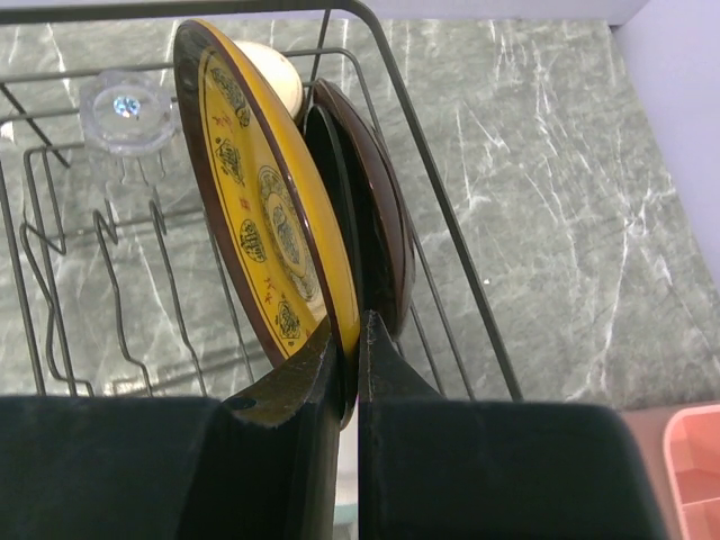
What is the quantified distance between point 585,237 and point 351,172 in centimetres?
31.2

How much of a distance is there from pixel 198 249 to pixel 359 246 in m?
0.170

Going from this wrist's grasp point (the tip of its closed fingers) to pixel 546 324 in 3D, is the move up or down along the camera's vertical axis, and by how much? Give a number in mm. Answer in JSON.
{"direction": "down", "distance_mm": 32}

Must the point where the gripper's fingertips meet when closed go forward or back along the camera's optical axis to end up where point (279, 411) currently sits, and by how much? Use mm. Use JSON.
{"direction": "back", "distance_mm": 79}

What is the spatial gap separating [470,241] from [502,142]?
0.113 m

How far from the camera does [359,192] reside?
0.200 m

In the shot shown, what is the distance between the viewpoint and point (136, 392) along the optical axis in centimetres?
29.0

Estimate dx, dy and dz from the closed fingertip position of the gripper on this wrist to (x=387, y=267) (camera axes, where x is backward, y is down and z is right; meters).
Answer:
(-0.055, -0.019, 0.014)

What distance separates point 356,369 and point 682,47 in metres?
0.567

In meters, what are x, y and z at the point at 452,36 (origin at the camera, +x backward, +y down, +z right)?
(-0.444, -0.233, 0.085)

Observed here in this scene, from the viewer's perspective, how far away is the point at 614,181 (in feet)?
1.493

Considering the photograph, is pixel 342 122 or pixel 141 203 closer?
pixel 342 122

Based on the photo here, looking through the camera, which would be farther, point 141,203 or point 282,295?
point 141,203

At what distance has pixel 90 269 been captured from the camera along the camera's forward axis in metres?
0.301

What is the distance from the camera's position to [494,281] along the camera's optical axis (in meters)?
0.386

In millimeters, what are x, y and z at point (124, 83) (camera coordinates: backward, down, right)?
(-245, -103, -136)

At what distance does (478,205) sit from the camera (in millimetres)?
401

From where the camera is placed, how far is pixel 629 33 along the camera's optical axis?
52.7 centimetres

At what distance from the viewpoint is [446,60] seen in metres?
0.434

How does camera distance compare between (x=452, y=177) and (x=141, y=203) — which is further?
(x=452, y=177)

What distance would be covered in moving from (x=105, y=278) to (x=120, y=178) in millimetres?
74

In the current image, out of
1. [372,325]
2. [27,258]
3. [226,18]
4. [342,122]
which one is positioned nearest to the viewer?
[372,325]

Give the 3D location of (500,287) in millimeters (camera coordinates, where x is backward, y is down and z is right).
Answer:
(-386, 17, 115)

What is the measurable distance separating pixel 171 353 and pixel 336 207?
174 mm

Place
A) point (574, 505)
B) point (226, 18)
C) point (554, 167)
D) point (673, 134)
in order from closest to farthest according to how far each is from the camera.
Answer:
point (574, 505), point (226, 18), point (554, 167), point (673, 134)

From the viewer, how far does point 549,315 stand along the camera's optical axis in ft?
1.287

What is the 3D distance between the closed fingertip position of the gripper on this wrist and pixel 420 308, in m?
0.217
